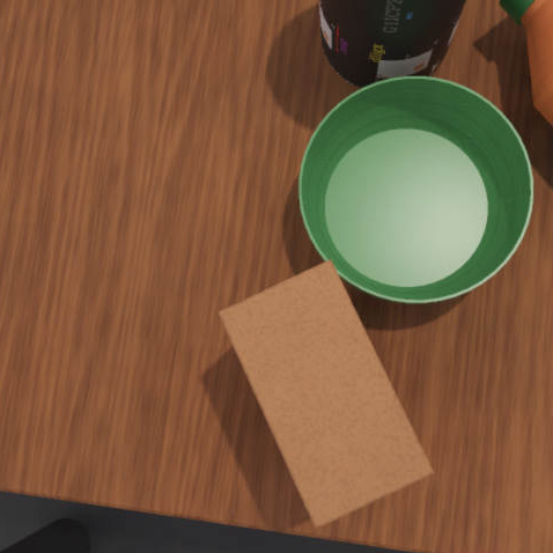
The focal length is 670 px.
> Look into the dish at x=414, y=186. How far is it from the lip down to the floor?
approximately 3.7 centimeters
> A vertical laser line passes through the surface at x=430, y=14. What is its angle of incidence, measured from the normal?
approximately 90°
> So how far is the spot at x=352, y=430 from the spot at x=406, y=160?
approximately 15.7 centimeters
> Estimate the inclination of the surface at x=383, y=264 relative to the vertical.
approximately 90°
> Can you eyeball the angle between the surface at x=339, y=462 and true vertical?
approximately 90°
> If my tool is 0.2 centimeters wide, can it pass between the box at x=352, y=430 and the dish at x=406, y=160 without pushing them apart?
yes
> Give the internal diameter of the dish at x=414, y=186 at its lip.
approximately 9.9 centimeters
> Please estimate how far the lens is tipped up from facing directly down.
approximately 9°
